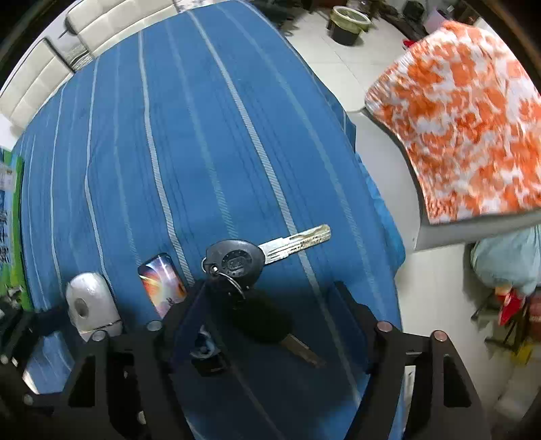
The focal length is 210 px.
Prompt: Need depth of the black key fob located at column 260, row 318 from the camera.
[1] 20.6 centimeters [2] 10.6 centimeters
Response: 2

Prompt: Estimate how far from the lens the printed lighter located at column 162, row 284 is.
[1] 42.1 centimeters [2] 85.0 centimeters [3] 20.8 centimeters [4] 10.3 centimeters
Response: 4

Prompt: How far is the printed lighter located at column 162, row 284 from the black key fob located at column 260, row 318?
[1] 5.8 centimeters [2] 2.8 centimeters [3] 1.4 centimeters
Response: 1

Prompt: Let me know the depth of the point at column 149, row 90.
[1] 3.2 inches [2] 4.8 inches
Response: 2

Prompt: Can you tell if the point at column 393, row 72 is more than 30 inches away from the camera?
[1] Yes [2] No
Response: 2

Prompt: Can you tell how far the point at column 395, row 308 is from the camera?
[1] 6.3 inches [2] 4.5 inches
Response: 2

